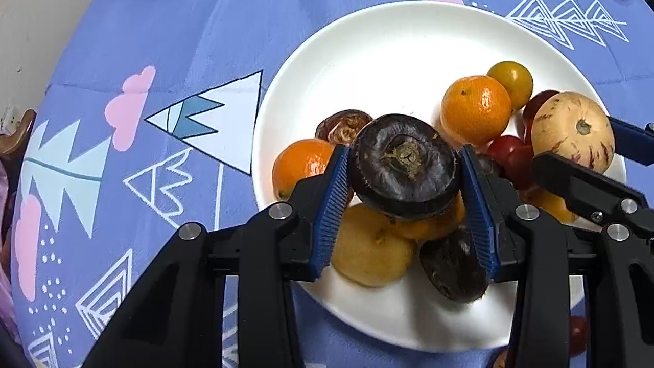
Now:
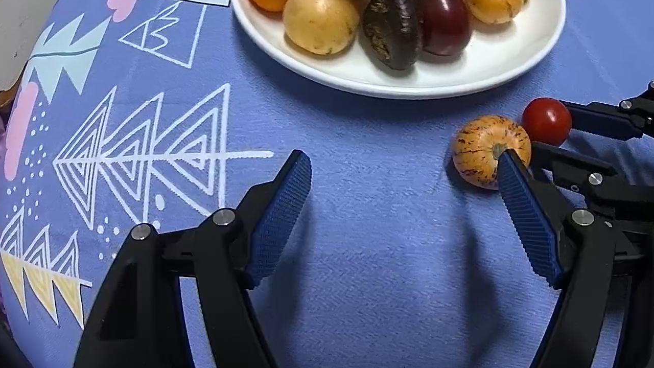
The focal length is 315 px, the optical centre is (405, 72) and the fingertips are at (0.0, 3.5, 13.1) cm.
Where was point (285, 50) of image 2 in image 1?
[328, 277]
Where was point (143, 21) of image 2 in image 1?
[150, 164]
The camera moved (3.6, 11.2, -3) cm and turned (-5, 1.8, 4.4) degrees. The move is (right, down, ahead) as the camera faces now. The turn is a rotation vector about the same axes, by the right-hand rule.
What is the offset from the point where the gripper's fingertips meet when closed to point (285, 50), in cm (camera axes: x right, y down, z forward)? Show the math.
Match in image 1: (328, 277)
Lens distortion: too large to triangulate
Estimated depth ~ 17.7 cm
Right of the camera ~ -7.1 cm
Down from the camera ~ -1.3 cm
From the fingertips = (right, down, depth) - fingertips = (-7.1, -1.3, 17.7) - (0.0, 3.5, 13.1) = (-7.1, -4.8, 4.6) cm
Between the fingers? no
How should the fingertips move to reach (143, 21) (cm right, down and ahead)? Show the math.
Match in image 1: (150, 164)
Lens distortion: too large to triangulate
Estimated depth ~ 20.0 cm
Right of the camera ~ -22.6 cm
Down from the camera ~ -4.5 cm
From the fingertips = (right, down, depth) - fingertips = (-22.6, -4.5, 20.0) - (0.0, 3.5, 13.1) = (-22.6, -8.0, 6.9) cm
Between the fingers? no
